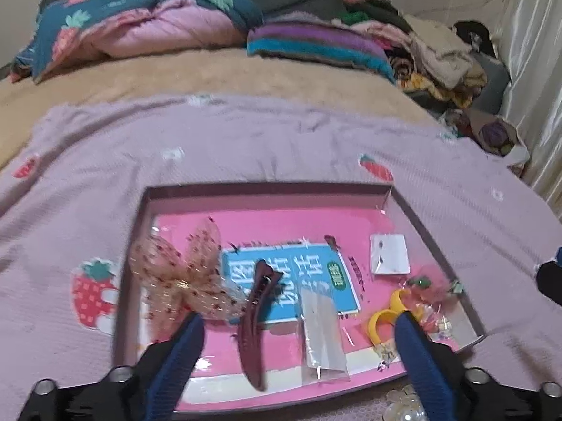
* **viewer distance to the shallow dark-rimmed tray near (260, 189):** 32.2 cm.
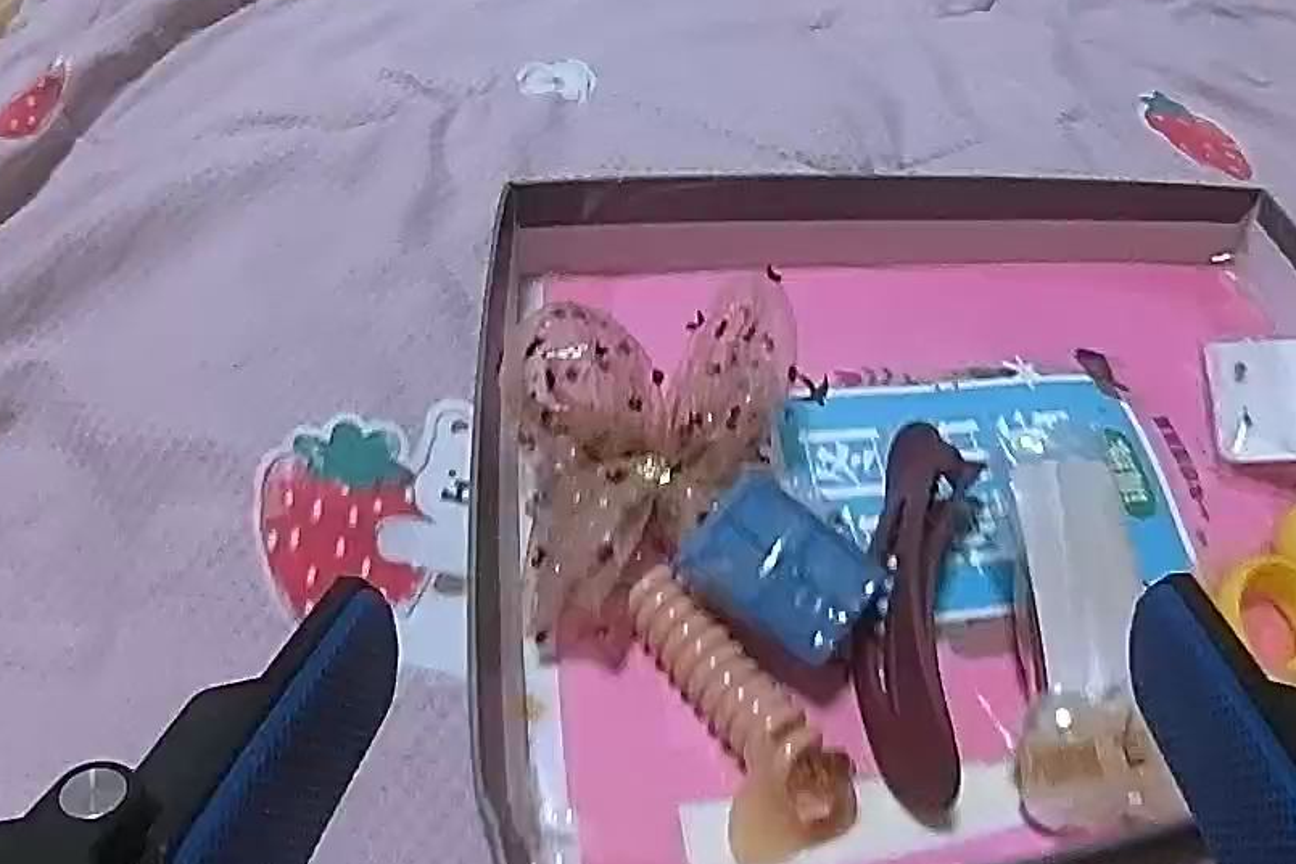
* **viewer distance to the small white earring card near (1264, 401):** 31.2 cm.
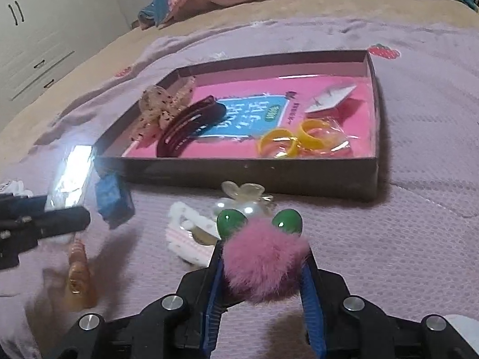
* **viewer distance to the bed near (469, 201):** 16.6 cm.
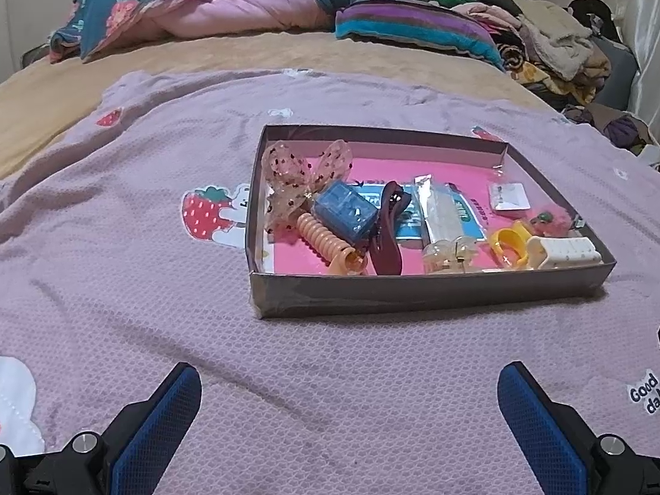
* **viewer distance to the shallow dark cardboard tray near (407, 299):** 23.4 cm.
